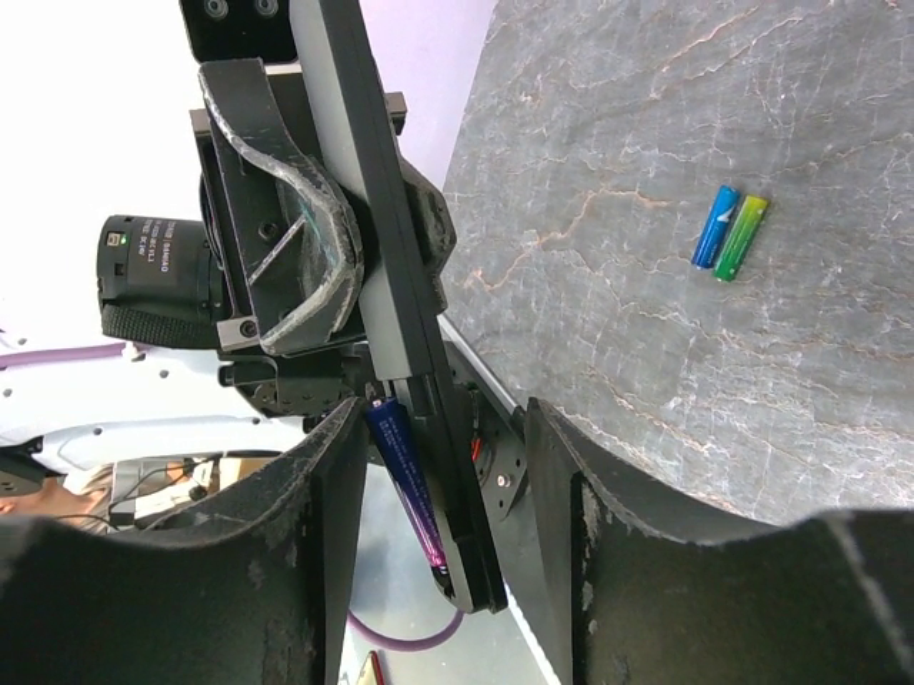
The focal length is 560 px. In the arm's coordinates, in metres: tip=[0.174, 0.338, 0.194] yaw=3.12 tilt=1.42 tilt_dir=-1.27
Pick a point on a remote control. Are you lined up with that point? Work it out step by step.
Remote control: at (352, 143)
Where the gripper would land if lowered straight down: (845, 449)
Offset right in the picture ≈ 0.035 m (measured parallel to the ground, though from here the point appears left of the landing spot)
Offset up in the picture ≈ 0.048 m
Picture right, in the arm's axes = (cos(yaw), sin(yaw)) = (cos(3.12), sin(3.12)) = (-1.000, 0.022)
Picture up, in the arm's axes = (-sin(yaw), cos(yaw)) = (-0.022, -1.000)
Move = offset right * picture right + offset up * picture up = 0.035 * (-1.000, 0.022) + 0.048 * (-0.022, -1.000) = (-0.036, -0.047) m
Target = tip + move = (0.174, 0.338) + (-0.036, -0.047) = (0.138, 0.291) m
Distance to move = sqrt((-0.036)^2 + (-0.047)^2) = 0.059 m
Lined up (within 0.02 m)? 0.059 >= 0.02, so no
